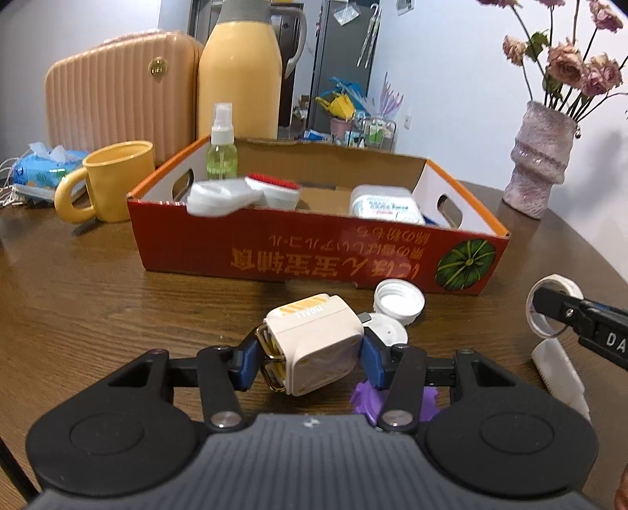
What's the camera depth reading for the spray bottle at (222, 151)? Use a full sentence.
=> Along the camera's viewing axis, the spray bottle at (222, 151) is 25.9 cm out.
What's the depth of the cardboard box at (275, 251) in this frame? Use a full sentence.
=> The cardboard box at (275, 251) lies at roughly 21.9 cm from the camera.
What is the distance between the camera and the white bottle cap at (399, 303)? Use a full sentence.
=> From the viewpoint of this photo, the white bottle cap at (399, 303) is 22.0 cm away.
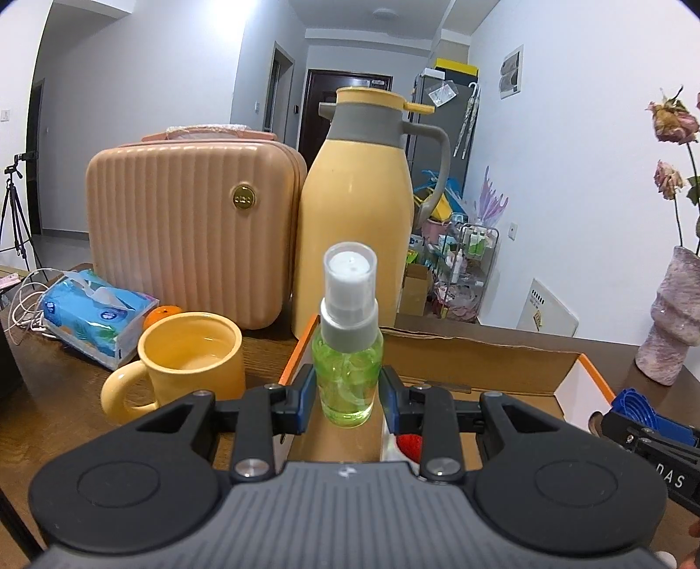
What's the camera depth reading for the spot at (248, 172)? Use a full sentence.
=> Along the camera's viewing axis, the spot at (248, 172) is 31.6 cm out.
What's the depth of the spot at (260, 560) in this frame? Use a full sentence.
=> The spot at (260, 560) lies at roughly 3.4 cm from the camera.
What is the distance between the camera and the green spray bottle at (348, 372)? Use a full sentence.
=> From the viewpoint of this photo, the green spray bottle at (348, 372) is 12.0 cm away.
